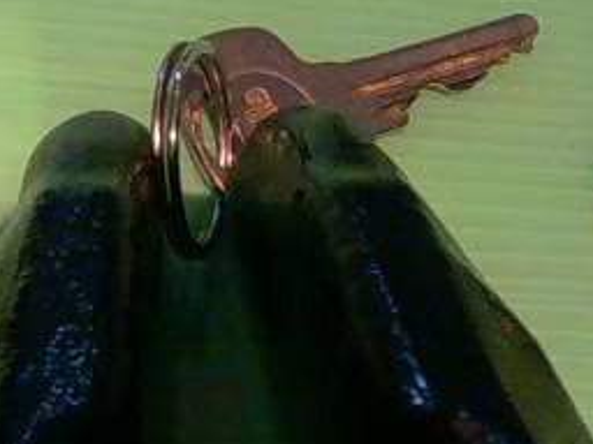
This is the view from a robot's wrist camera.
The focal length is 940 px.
How far into the scene is the silver key at (374,68), counting from the camera? Answer in mm. Digits only. 117
How far back from the lens is point (543,428)? Answer in mm. Digits only. 69
Point (485,77) — depth? Answer in mm. Digits only. 120
Tell which is farther away: point (515,63) or point (348,246). point (515,63)
I want to know how far point (93,163) is from the camera. Answer in mm. Digits only. 92
how far away is point (408,98) from the camera in this shot
Answer in mm. Digits only. 114
What distance separates point (406,287) from the camera? Answer in mm. Digits only. 70
distance from the silver key at (374,68) to point (485,77)? Answer in mm. Digits only. 14
